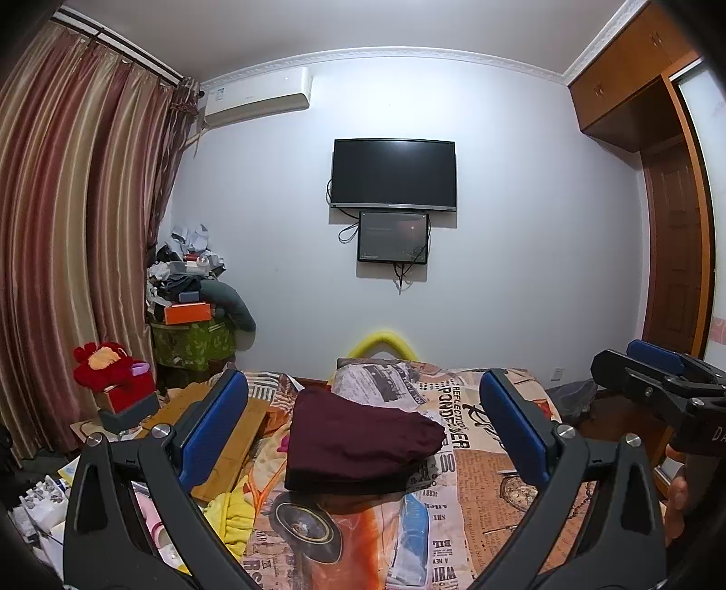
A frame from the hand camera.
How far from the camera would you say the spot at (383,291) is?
Approx. 166.8cm
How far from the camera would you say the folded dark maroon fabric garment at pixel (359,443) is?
Approx. 42.4cm
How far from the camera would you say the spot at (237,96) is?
Approx. 148.7cm
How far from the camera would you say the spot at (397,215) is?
Approx. 153.3cm
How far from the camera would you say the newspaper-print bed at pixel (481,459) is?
Approx. 49.7cm
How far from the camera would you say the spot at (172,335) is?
Approx. 134.5cm
